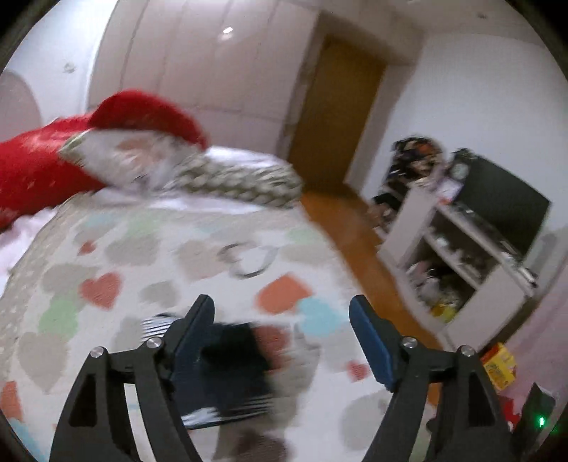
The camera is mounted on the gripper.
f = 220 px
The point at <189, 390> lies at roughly 18.4 cm from the camera.
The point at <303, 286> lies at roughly 43.6 cm from the camera.
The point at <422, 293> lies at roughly 122.2 cm from the camera.
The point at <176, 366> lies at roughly 6.5 cm from the camera.
